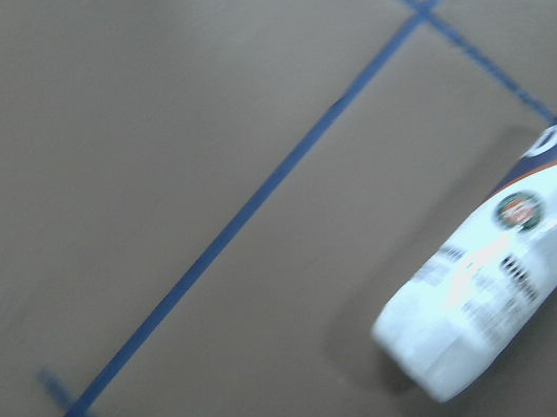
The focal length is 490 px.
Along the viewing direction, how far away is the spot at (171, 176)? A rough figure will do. Somewhere near 38 cm.
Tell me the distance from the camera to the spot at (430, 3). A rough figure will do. It's roughly 40 cm from the lens.
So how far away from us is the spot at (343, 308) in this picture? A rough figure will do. 37 cm from the camera.
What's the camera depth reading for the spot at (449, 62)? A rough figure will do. Its depth is about 39 cm.
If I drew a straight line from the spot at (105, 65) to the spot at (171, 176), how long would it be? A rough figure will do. My estimate is 11 cm.
